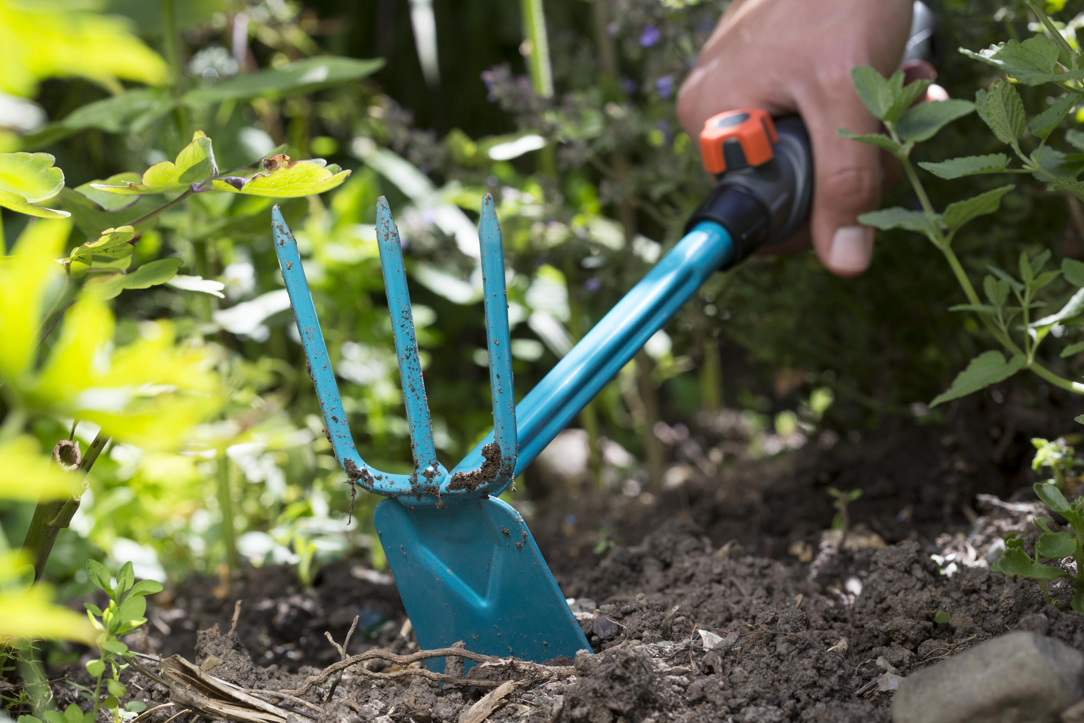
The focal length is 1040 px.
Weighing the green leaf at pixel column 284, row 80 against the blue tool head for camera distance, the nearer is the blue tool head.
Measured along its longest side, the blue tool head is about 173 mm.
